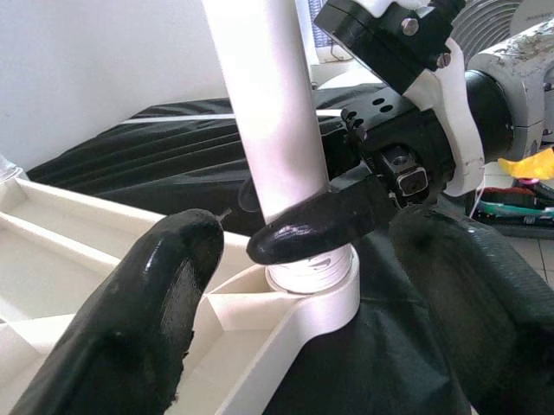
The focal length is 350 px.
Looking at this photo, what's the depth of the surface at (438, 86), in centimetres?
The camera is 14.1 centimetres from the surface at (438, 86).
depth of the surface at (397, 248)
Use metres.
Approximately 0.100 metres.
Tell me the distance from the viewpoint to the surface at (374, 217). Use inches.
6.2 inches or so.
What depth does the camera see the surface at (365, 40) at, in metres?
0.129 metres from the camera.
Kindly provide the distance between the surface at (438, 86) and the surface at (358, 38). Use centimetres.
Roughly 3.9 centimetres.
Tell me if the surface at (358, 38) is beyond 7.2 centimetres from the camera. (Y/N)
Y
